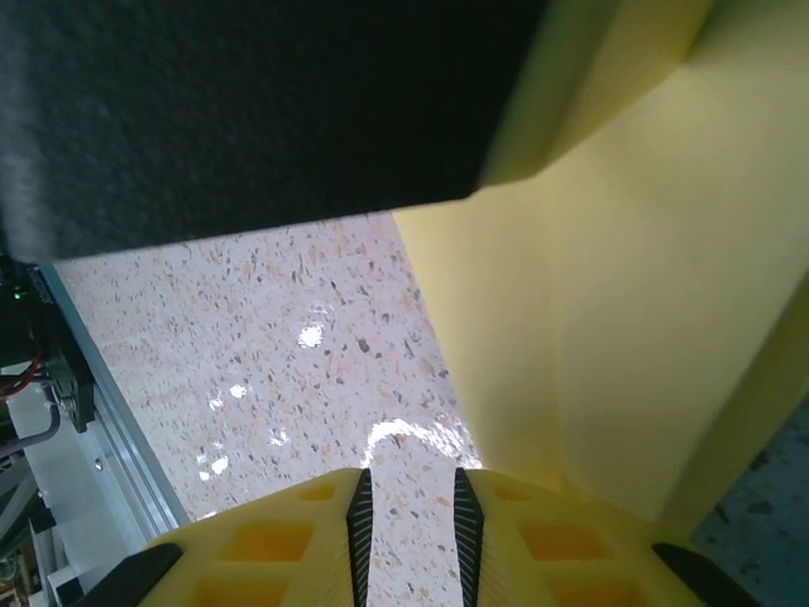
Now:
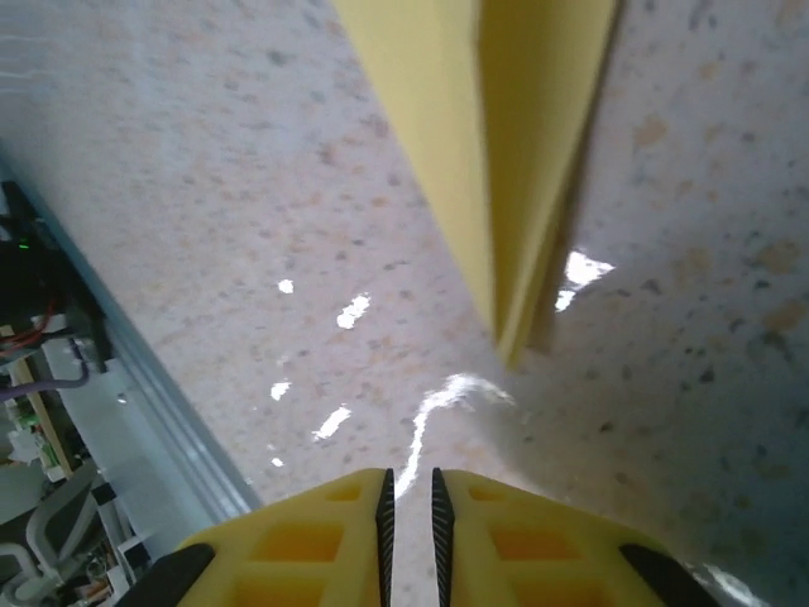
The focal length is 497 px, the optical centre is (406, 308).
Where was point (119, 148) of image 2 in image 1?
[161, 285]
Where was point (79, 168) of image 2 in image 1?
[104, 265]
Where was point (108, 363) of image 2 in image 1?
[88, 425]
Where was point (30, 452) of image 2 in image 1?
out of view
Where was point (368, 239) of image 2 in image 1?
[425, 518]
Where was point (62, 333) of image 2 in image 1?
[40, 379]
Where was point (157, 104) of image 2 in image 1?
[218, 286]
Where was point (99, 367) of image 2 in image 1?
[77, 426]
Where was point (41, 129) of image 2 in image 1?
hidden
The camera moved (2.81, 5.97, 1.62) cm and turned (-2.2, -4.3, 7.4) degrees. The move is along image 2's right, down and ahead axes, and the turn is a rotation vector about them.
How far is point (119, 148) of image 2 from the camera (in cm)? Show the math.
In image 1: (161, 285)
Lens distortion: small
With the camera's turn undone = (161, 285) rotated by (2.2, 4.3, -7.4) degrees = (203, 295)
Disparity in y = 295 - 148 = 147 px
Pixels from centre = 295 - 308 = -13 px
Depth = (focal length · move down - pixels from centre · move ahead) / disparity = (497 · 5.97 - (-13) · 1.62) / 147 = (2967.09 - (-21.06)) / 147 = 2988.15 / 147 = 20.3 cm
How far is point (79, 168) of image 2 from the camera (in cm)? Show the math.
In image 1: (104, 265)
Lens distortion: small
With the camera's turn undone = (104, 265) rotated by (2.2, 4.3, -7.4) degrees = (148, 283)
Disparity in y = 283 - 168 = 115 px
Pixels from centre = 283 - 308 = -25 px
Depth = (focal length · move down - pixels from centre · move ahead) / disparity = (497 · 5.97 - (-25) · 1.62) / 115 = (2967.09 - (-40.5)) / 115 = 3007.59 / 115 = 26.2 cm
